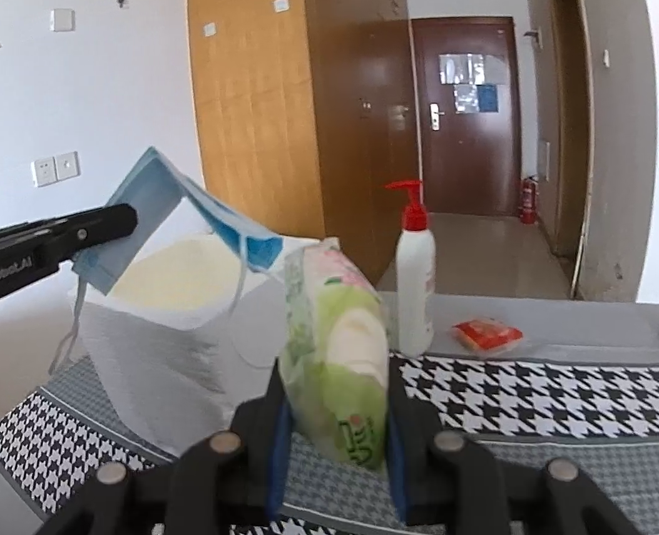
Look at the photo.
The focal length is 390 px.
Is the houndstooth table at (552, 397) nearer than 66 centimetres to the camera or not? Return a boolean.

true

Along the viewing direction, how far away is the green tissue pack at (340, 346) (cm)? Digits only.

9.9

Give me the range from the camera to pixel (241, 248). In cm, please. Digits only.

19.1

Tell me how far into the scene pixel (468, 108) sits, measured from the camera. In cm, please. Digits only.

338.3

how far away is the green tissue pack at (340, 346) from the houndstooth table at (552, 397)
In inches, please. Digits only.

13.6

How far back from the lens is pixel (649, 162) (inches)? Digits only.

37.5

